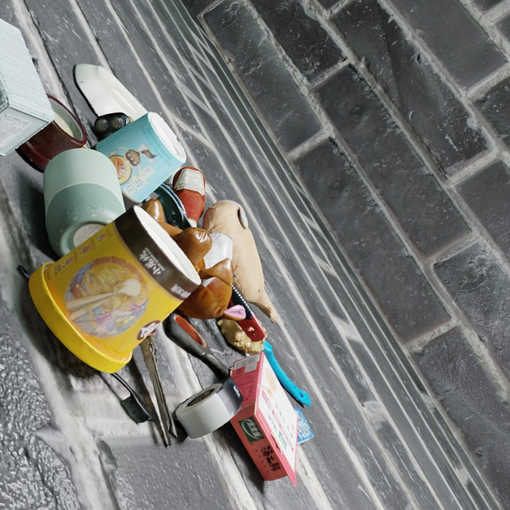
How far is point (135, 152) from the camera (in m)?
0.789
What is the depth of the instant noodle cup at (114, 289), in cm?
58.9
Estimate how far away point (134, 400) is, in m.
0.591
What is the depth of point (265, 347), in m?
0.981
